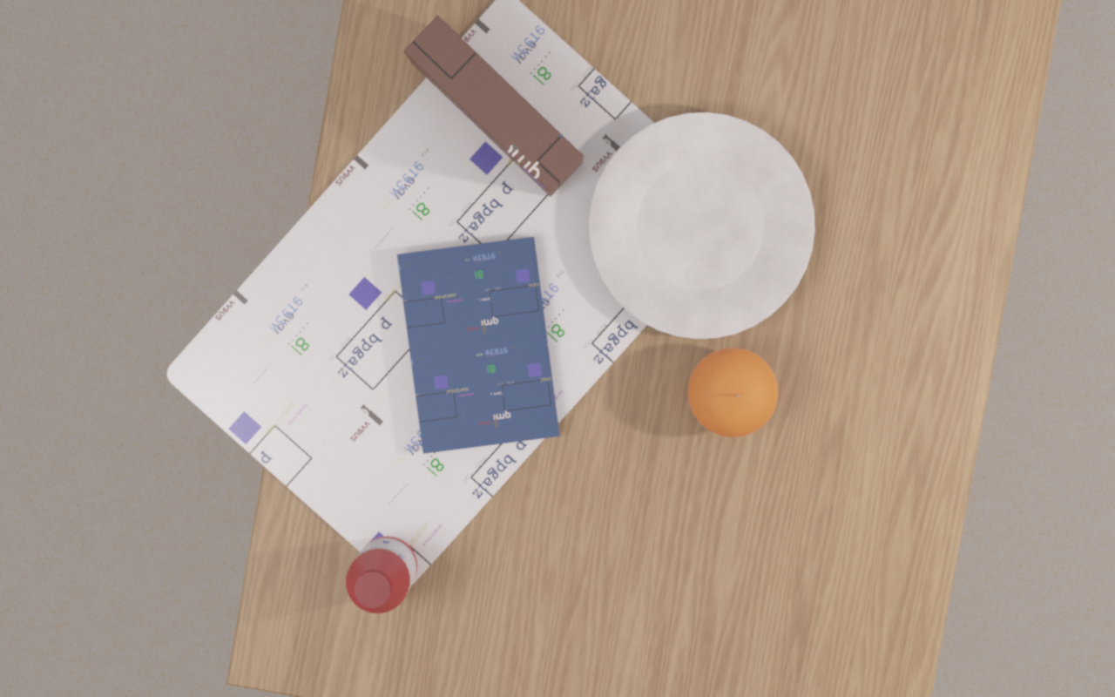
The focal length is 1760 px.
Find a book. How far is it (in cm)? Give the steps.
Location: (478, 345)
Edge pixels: (465, 246), (491, 444)
Size in the image = √((491 − 465)² + (444 − 246)²) = 200 px
Actual size ≈ 17.7 cm
Distance = focal length × actual size ÷ size in the image = 1760 × 17.7 ÷ 200 = 155.8 cm
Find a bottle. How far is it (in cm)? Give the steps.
Location: (381, 574)
Edge pixels: (356, 557), (407, 591)
Size in the image = √((407 − 356)² + (591 − 557)²) = 61 px
Actual size ≈ 5.1 cm
Distance = focal length × actual size ÷ size in the image = 1760 × 5.1 ÷ 61 = 147.1 cm
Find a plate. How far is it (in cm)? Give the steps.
Location: (701, 225)
Edge pixels: (622, 305), (781, 145)
Size in the image = √((781 − 622)² + (305 − 145)²) = 226 px
Actual size ≈ 19.8 cm
Distance = focal length × actual size ÷ size in the image = 1760 × 19.8 ÷ 226 = 154.2 cm
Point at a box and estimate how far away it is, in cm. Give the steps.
Location: (494, 105)
Edge pixels: (419, 34), (568, 177)
Size in the image = √((568 − 419)² + (177 − 34)²) = 207 px
Actual size ≈ 17.3 cm
Distance = focal length × actual size ÷ size in the image = 1760 × 17.3 ÷ 207 = 147.1 cm
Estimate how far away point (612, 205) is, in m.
1.55
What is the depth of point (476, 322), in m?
1.56
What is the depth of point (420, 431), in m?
1.56
